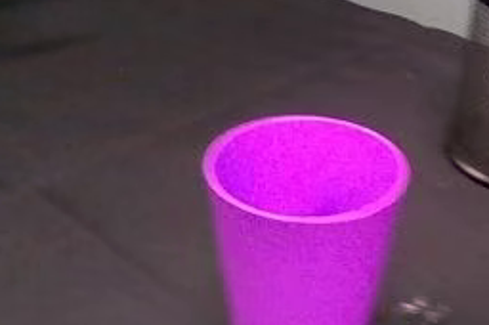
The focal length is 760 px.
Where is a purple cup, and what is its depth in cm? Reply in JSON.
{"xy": [304, 188], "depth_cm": 27.7}
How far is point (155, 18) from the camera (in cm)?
56.4
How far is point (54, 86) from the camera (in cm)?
45.0
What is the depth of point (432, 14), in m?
0.943
